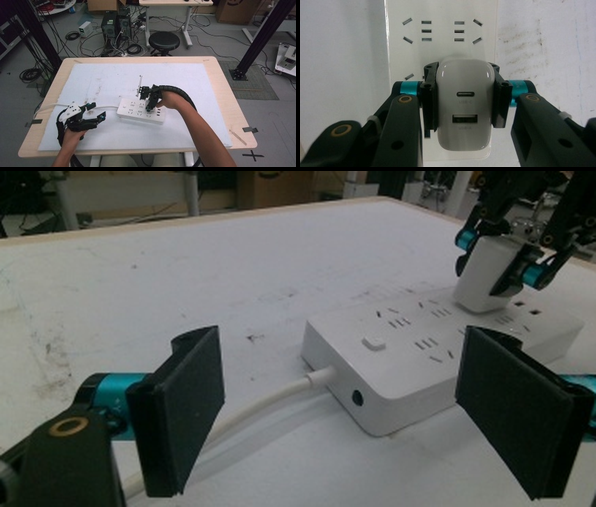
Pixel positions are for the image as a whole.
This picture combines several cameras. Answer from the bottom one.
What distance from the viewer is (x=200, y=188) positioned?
8.157 feet

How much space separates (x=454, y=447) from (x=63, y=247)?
1.265 ft

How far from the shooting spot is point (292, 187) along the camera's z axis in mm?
2614

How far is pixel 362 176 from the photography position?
7.239 ft

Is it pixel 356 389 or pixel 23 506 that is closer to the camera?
pixel 23 506

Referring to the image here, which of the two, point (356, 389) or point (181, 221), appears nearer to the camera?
point (356, 389)

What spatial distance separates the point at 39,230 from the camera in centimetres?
187.6

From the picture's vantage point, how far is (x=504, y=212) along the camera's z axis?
24.6cm

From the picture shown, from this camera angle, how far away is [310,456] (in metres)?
0.174

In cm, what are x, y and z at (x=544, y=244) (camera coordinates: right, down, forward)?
(15.9, -6.1, 21.5)

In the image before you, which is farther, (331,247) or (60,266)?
(331,247)

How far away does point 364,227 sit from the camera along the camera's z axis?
50.9 cm

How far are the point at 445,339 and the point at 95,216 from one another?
247.5 centimetres

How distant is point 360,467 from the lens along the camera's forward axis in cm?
17.1

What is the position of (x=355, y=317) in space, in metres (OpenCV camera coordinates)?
(0.039, -0.015, 0.233)

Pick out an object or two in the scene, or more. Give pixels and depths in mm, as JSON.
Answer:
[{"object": "charger", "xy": [487, 275], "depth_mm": 238}]

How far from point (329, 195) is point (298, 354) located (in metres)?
2.962

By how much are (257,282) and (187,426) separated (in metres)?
0.255
